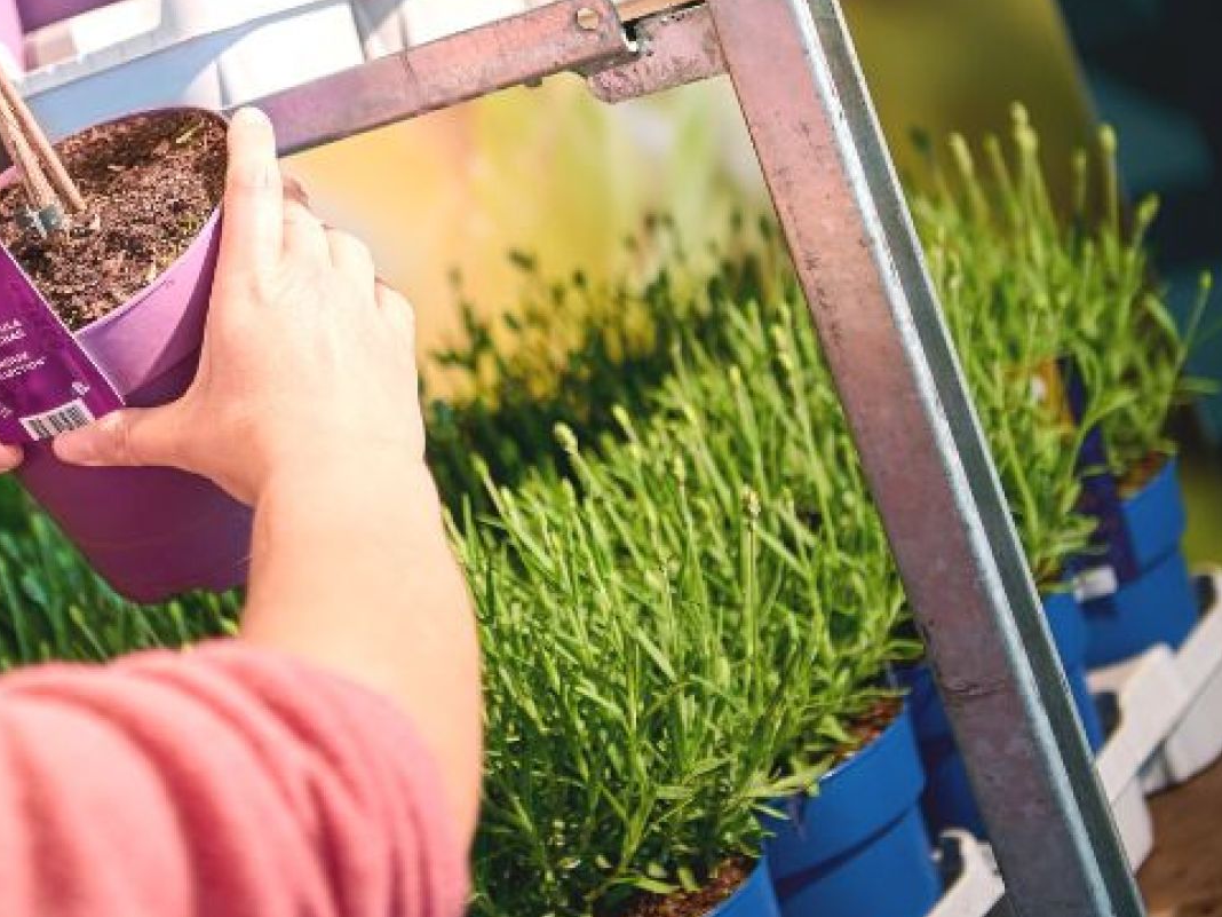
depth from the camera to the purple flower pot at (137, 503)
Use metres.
1.074 m

